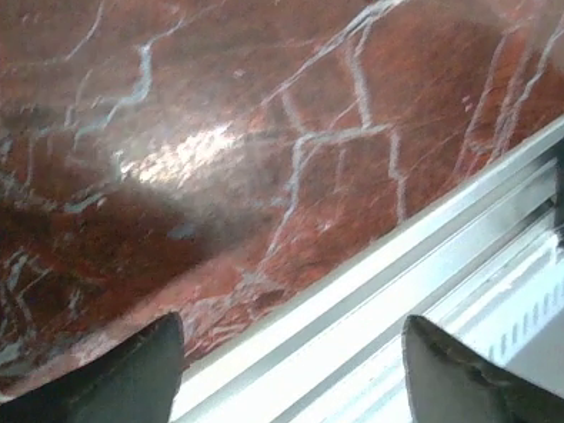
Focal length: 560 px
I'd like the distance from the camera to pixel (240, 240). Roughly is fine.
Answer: Approx. 18 cm.
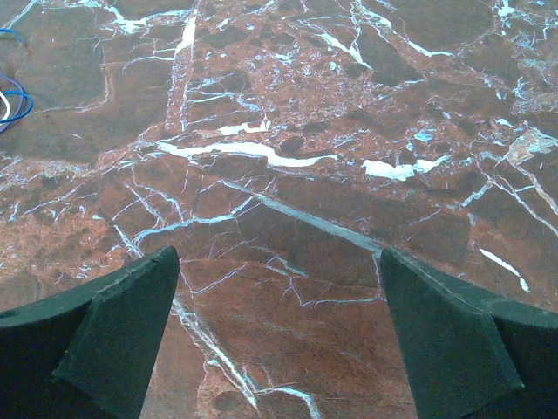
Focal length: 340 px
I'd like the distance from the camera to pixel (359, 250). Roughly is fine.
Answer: Approx. 20 cm.
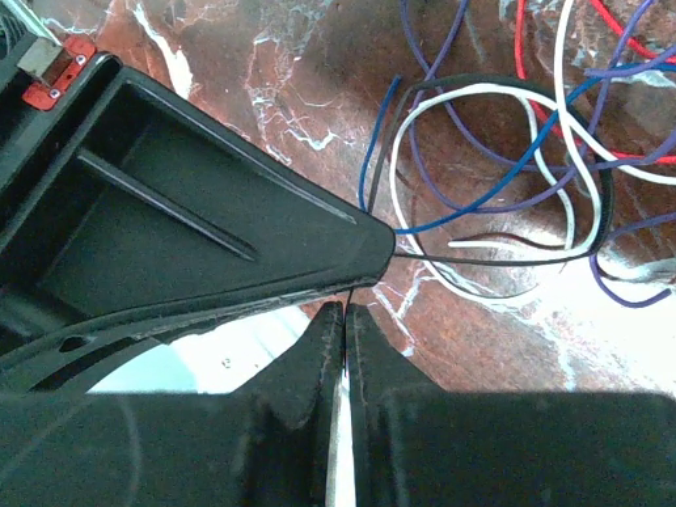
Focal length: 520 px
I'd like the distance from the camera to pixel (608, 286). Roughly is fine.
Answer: Approx. 16 cm.
